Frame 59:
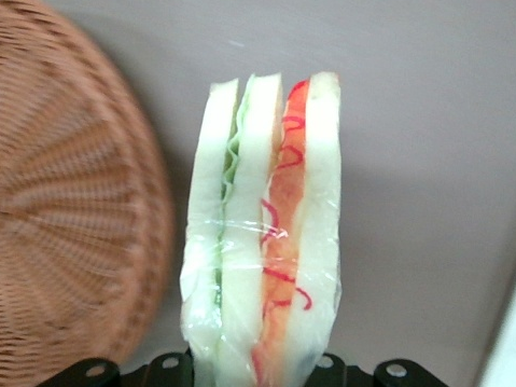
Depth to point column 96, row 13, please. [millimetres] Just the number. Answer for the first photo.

290

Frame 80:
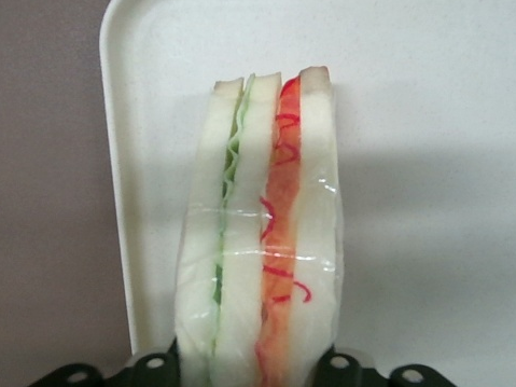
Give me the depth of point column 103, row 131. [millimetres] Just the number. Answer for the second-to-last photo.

292

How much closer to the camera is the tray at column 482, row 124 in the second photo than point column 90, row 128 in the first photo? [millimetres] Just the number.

104

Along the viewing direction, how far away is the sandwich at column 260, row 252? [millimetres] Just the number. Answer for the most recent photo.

126

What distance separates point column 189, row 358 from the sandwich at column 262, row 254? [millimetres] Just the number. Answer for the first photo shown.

38

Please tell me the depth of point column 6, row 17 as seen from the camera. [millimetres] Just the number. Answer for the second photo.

190

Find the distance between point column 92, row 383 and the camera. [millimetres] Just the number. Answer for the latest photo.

111

